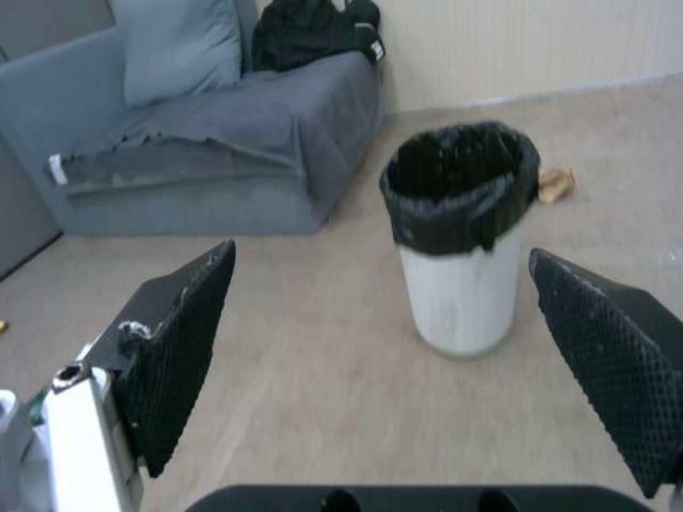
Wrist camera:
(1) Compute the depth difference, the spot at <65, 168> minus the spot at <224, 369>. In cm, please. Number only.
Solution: 55.1
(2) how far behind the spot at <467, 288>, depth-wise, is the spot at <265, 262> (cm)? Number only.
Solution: 48.0
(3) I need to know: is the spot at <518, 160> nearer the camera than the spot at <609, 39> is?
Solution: Yes
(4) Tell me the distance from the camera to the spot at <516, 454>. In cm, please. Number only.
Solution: 51.7
